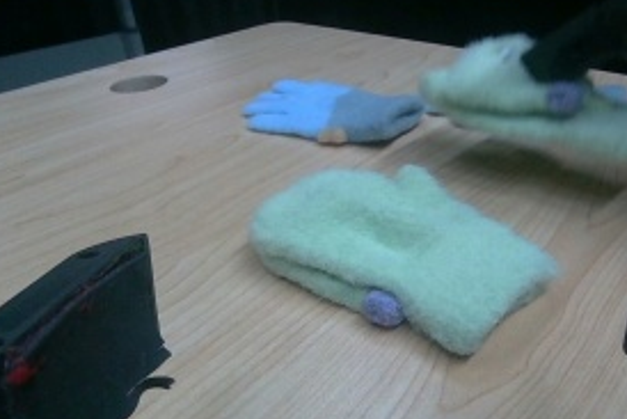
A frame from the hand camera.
Q: To reach where the blue glove at (330, 113) sits, must the green mitten at (367, 234) move closer to the camera or farther from the camera?
A: farther
Q: I'm curious, is the green mitten at (367, 234) narrower than 0.05 m?
A: no
Q: Does the blue glove at (330, 113) need to move down or up in the image so that it reaches the green mitten at (367, 234)?
A: down
